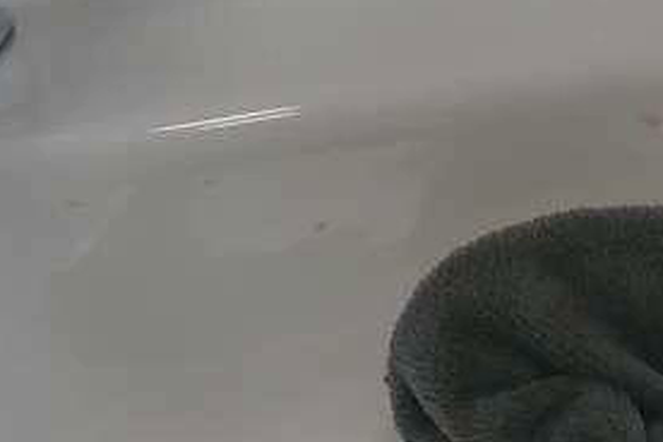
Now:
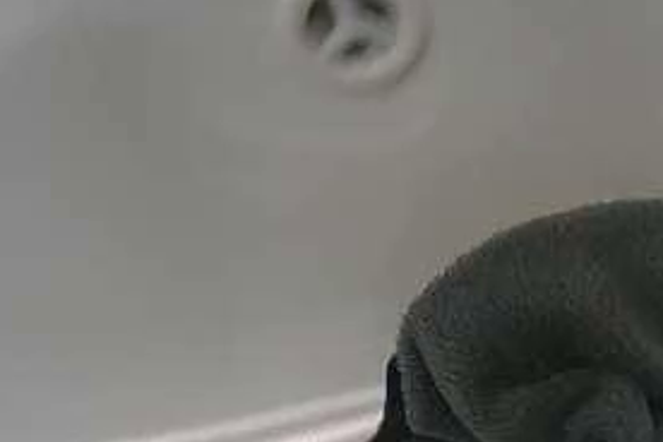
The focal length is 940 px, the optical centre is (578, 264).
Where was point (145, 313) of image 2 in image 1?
out of view
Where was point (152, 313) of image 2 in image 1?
out of view
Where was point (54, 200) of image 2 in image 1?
out of view
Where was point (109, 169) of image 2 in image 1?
out of view
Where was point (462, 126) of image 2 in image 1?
[33, 369]
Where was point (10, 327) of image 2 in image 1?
out of view
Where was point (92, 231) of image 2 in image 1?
out of view
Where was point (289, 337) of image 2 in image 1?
out of view
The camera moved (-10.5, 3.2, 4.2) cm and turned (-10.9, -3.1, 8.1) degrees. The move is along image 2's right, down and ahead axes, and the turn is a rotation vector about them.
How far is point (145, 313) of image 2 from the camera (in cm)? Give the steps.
In image 1: out of view, so can't triangulate
Estimated depth ≈ 24.6 cm
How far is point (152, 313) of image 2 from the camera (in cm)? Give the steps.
In image 1: out of view, so can't triangulate
Estimated depth ≈ 24.6 cm
